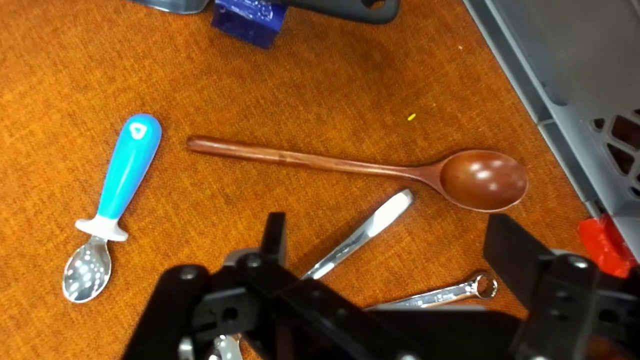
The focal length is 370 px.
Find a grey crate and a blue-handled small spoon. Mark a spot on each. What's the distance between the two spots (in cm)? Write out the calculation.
Grey crate: pixel (563, 43), depth: about 22.8 cm
Blue-handled small spoon: pixel (87, 270), depth: about 23.3 cm
Gap across the image: about 33.1 cm
Depth gap = 23.3 - 22.8 = 0.5 cm
Straight-line distance = sqrt(gap across the image^2 + depth gap^2) = sqrt(33.1^2 + 0.5^2) = 33.1 cm
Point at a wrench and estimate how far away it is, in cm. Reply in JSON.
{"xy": [481, 286], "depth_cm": 26.1}
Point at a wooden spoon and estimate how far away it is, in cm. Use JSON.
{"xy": [478, 178], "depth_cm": 25.1}
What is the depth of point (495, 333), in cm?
8.8
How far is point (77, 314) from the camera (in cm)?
24.6
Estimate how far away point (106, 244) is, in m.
0.249
